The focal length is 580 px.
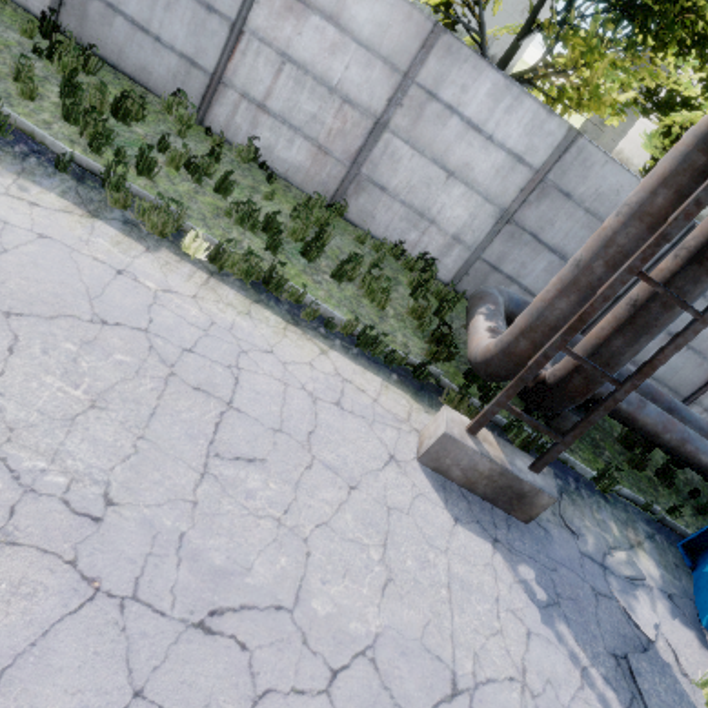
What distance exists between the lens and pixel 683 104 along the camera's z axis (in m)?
14.8

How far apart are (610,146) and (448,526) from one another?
2703 inches

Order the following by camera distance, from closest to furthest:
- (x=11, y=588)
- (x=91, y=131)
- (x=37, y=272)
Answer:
(x=11, y=588), (x=37, y=272), (x=91, y=131)

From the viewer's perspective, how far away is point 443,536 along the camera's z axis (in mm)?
6491

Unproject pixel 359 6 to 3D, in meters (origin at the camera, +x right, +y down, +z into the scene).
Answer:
(0.11, -5.72, 9.78)

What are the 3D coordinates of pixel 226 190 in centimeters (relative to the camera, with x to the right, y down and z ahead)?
(-202, -261, 949)

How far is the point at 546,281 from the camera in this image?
38.1 feet

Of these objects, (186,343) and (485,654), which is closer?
(485,654)

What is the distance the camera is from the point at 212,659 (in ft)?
13.8

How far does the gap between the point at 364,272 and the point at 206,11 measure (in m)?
5.15

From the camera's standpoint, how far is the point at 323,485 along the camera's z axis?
6.08 m

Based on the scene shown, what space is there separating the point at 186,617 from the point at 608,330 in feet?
17.9

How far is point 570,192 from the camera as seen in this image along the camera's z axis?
10.6 m

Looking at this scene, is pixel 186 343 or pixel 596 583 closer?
pixel 186 343

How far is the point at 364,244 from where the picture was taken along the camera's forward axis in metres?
11.4

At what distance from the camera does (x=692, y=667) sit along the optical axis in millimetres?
7080

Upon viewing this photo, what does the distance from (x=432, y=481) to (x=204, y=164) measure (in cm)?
622

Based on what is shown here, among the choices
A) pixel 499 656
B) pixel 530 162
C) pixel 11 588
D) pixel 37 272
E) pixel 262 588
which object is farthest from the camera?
pixel 530 162

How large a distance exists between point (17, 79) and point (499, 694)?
32.8 ft

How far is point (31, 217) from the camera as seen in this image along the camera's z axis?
6.71m

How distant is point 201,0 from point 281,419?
7.83m

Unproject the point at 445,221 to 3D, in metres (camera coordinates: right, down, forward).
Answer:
(1.80, -2.58, 11.38)

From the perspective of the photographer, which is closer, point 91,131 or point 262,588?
point 262,588
